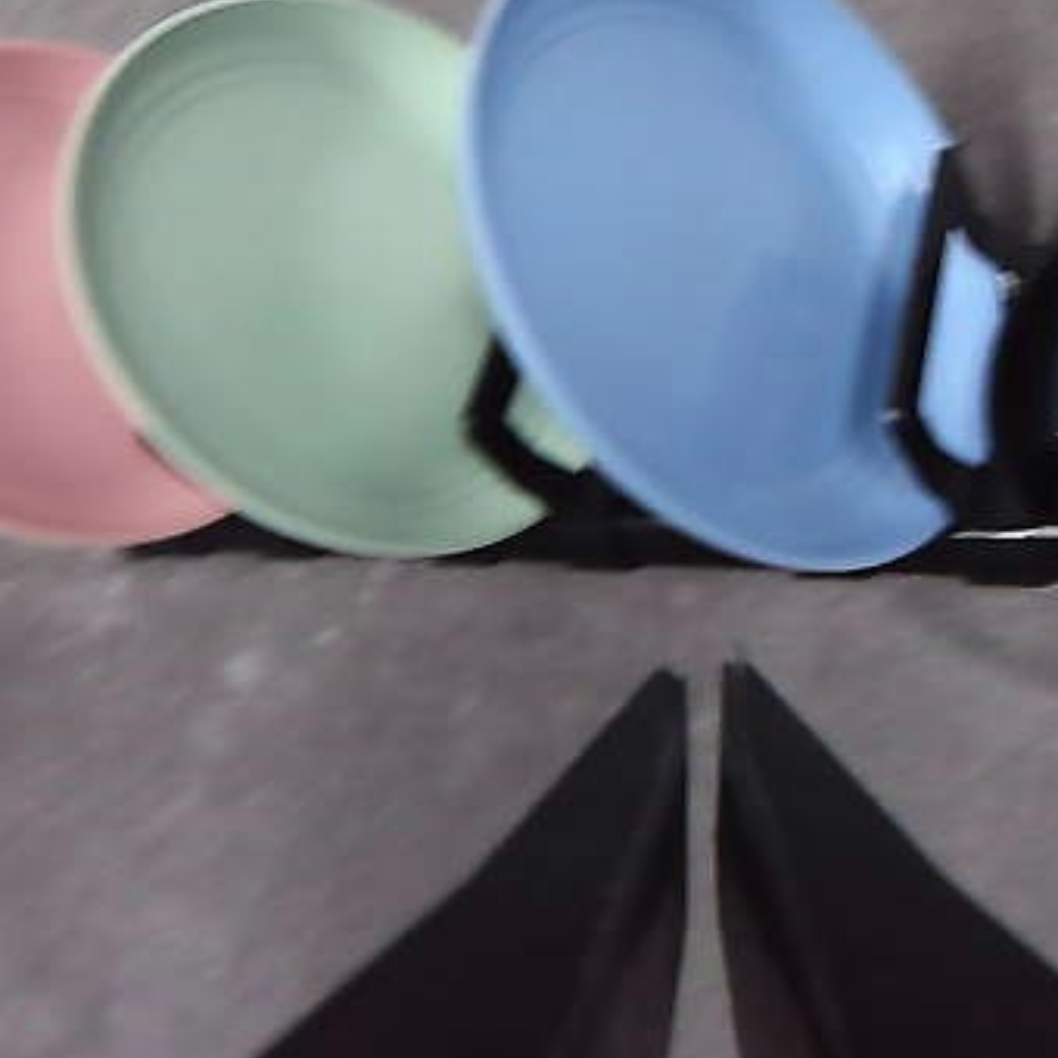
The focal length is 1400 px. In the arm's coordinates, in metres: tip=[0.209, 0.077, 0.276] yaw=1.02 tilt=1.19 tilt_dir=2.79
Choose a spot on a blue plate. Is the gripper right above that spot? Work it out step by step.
Blue plate: at (704, 150)
Spot straight below the gripper: below the picture
Error right in the picture ~ -0.063 m
Error up in the picture ~ 0.284 m
Picture right, in the arm's axes = (cos(yaw), sin(yaw)) = (cos(1.02), sin(1.02)) = (0.523, 0.852)
Picture up, in the arm's axes = (-sin(yaw), cos(yaw)) = (-0.852, 0.523)
Move = error right * picture right + error up * picture up = -0.063 * (0.523, 0.852) + 0.284 * (-0.852, 0.523) = (-0.275, 0.095) m
New position = tip + move = (0.209, 0.077) + (-0.275, 0.095) = (-0.066, 0.172) m
Length of the move = sqrt((-0.275)**2 + 0.095**2) = 0.291 m
Lined up (within 0.02 m)? 0.291 >= 0.02, so no
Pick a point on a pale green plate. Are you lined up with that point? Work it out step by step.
Pale green plate: at (275, 290)
Spot straight below the gripper: below the picture
Error right in the picture ~ -0.219 m
Error up in the picture ~ 0.287 m
Picture right, in the arm's axes = (cos(yaw), sin(yaw)) = (cos(1.02), sin(1.02)) = (0.523, 0.852)
Picture up, in the arm's axes = (-sin(yaw), cos(yaw)) = (-0.852, 0.523)
Move = error right * picture right + error up * picture up = -0.219 * (0.523, 0.852) + 0.287 * (-0.852, 0.523) = (-0.359, -0.036) m
New position = tip + move = (0.209, 0.077) + (-0.359, -0.036) = (-0.150, 0.041) m
Length of the move = sqrt((-0.359)**2 + (-0.036)**2) = 0.361 m
Lined up (within 0.02 m)? 0.361 >= 0.02, so no
